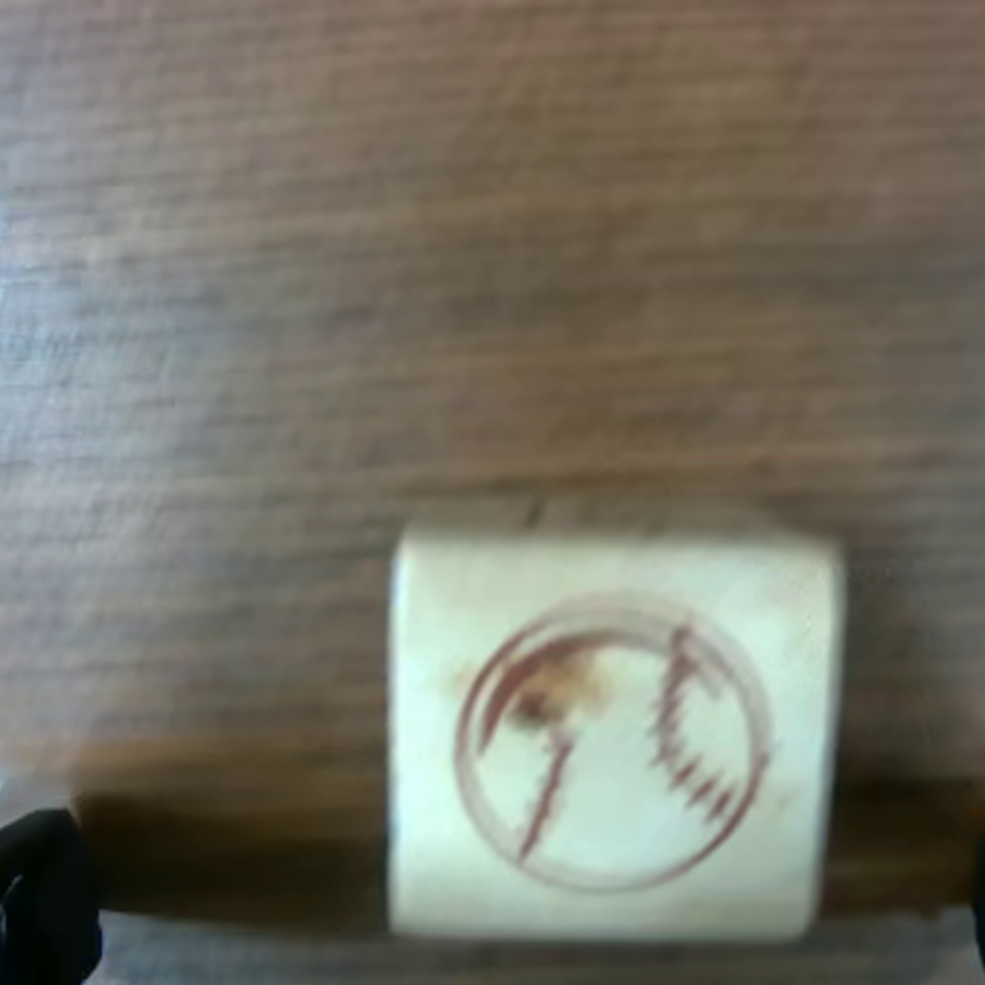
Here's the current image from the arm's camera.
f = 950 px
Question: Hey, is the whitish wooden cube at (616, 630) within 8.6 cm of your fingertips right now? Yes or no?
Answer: Yes

